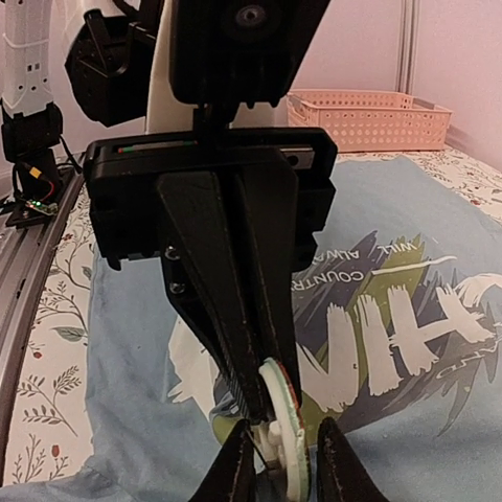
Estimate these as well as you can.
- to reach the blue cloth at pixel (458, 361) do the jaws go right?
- Yep
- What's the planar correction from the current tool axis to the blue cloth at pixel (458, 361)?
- Move 12.4 cm to the right and 7.7 cm down.
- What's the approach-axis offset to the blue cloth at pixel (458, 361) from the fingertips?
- Looks like 10.3 cm.
